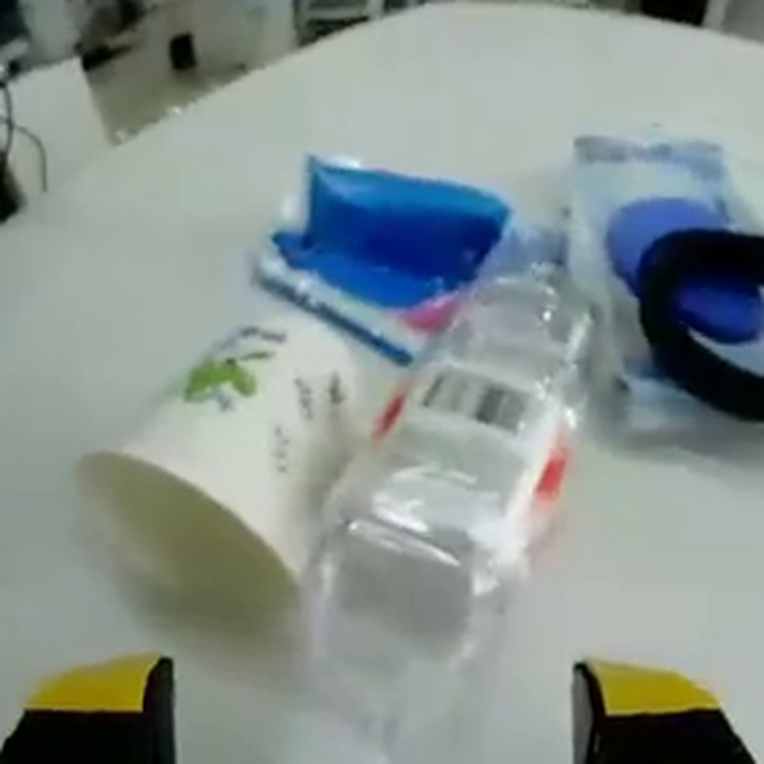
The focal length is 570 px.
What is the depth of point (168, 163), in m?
0.450
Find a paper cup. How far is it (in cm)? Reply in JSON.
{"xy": [206, 506], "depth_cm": 13.0}
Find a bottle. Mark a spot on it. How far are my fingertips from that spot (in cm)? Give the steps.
Where the fingertips would meet: pixel (417, 648), depth ~ 12.8 cm
Bottle: pixel (433, 519), depth ~ 13.0 cm
Forward = object depth - fingertip depth = 13.0 - 12.8 = 0.2 cm
Right of the fingertips ~ 0.3 cm
Down from the fingertips ~ -3.1 cm
Total distance = sqrt(forward**2 + right**2 + down**2) = sqrt(0.2**2 + 0.3**2 + (-3.1)**2) = 3.1 cm
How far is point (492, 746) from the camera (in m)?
0.131
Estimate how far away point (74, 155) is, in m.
1.627
